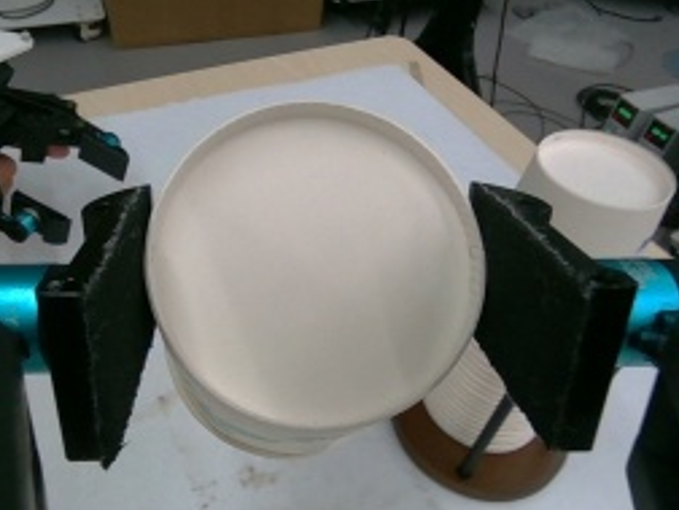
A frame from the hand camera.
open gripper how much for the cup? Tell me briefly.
Approximately 5.5 cm.

